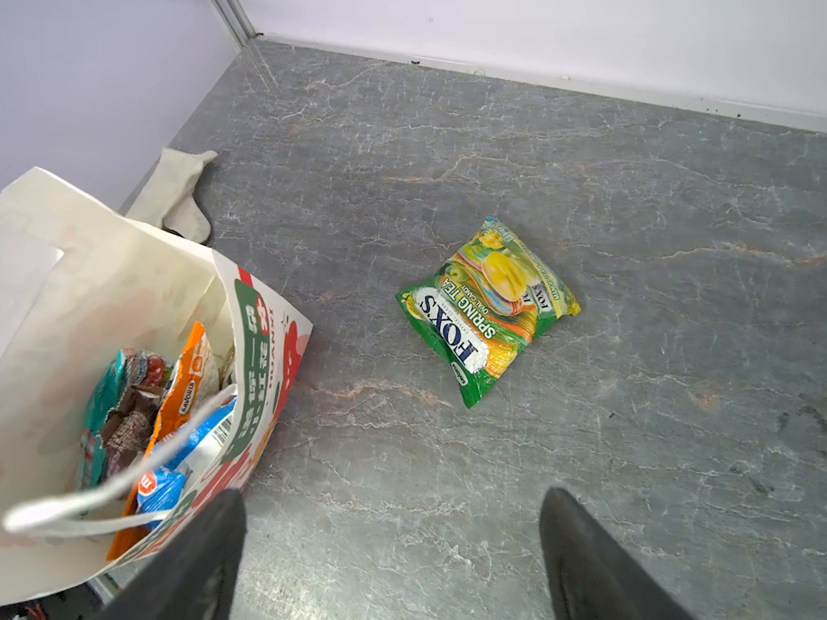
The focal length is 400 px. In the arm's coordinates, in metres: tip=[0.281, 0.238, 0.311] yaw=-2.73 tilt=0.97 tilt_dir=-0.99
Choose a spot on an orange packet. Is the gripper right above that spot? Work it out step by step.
Orange packet: at (186, 385)
Going straight down, the gripper lands at: (471, 505)
Gap right in the picture ≈ -0.174 m
Gap up in the picture ≈ 0.072 m
Picture right, in the arm's axes = (cos(yaw), sin(yaw)) = (cos(-2.73), sin(-2.73)) = (-0.916, -0.400)
Picture up, in the arm's axes = (-sin(yaw), cos(yaw)) = (0.400, -0.916)
Move = gap right × picture right + gap up × picture up = -0.174 × (-0.916, -0.400) + 0.072 × (0.400, -0.916) = (0.188, 0.004) m
New position = tip + move = (0.281, 0.238) + (0.188, 0.004) = (0.469, 0.242) m
Distance to move = √(0.188² + 0.004²) = 0.188 m
Lined up (within 0.02 m)? 0.188 ≥ 0.02, so no
